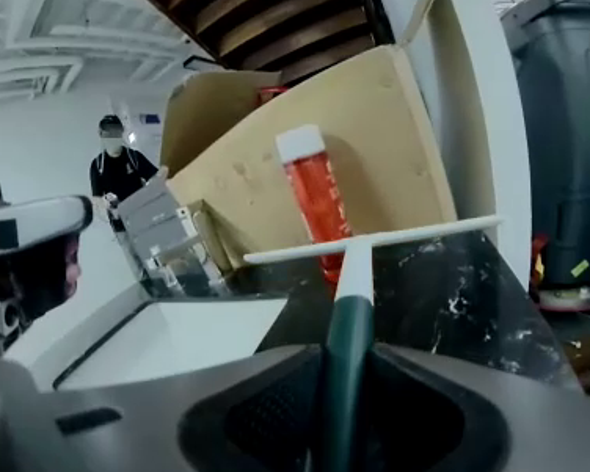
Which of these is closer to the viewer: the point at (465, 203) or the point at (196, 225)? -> The point at (196, 225).
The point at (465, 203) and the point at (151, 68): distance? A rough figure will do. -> 128 in.
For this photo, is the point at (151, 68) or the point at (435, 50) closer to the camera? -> The point at (435, 50).
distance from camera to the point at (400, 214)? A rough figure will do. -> 13 in.
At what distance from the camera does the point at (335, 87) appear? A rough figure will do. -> 10 in.
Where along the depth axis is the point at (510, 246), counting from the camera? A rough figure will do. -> 17 in.
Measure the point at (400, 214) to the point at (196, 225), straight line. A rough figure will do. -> 15 in.
